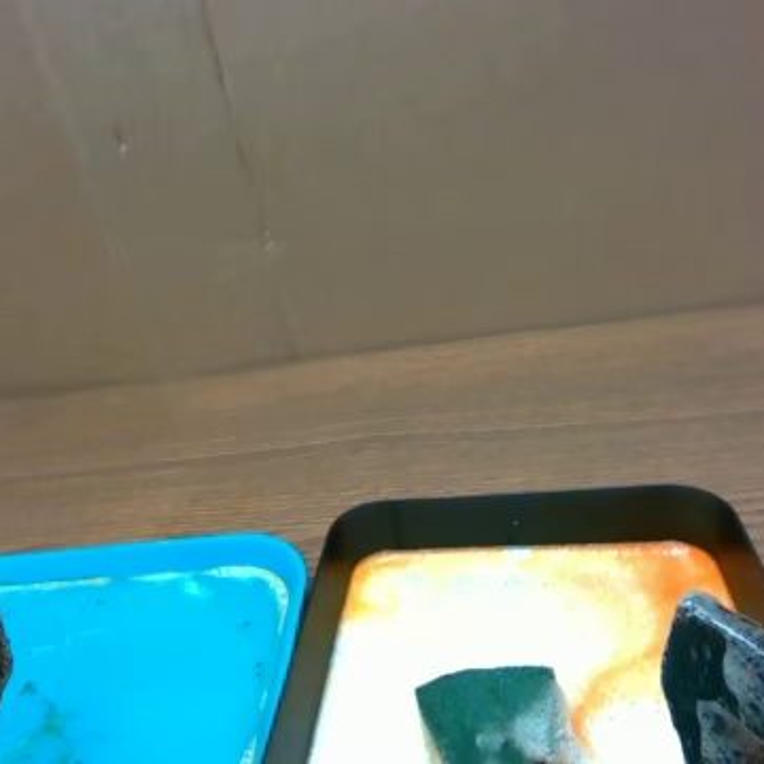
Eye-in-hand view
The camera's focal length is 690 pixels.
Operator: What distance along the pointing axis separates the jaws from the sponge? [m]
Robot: 0.103 meters
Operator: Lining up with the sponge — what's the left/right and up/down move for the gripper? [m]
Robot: 0.058 meters to the right and 0.139 meters down
